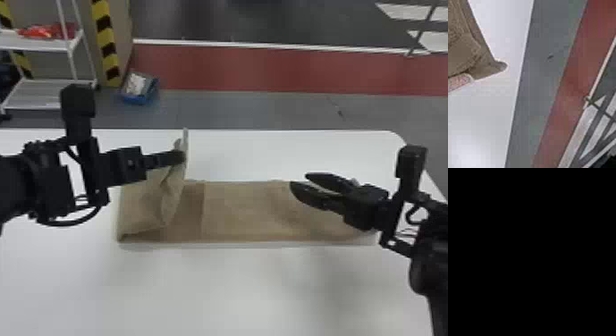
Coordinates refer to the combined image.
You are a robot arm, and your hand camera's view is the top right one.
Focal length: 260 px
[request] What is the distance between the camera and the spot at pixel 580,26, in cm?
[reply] 239.3 cm
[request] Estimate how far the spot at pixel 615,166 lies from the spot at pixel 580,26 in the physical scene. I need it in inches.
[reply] 308.3 in
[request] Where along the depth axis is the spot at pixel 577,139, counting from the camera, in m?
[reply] 4.824 m
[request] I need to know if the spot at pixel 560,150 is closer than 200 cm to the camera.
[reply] no
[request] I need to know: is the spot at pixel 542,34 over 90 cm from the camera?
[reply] yes
